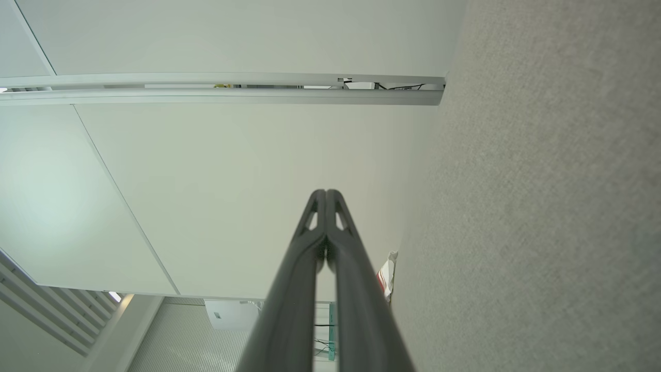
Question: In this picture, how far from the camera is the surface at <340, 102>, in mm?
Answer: 655

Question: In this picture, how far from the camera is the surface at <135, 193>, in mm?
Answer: 850

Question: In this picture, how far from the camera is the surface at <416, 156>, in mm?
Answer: 744

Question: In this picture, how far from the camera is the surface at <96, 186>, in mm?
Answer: 835

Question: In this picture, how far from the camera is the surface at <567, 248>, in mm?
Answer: 138

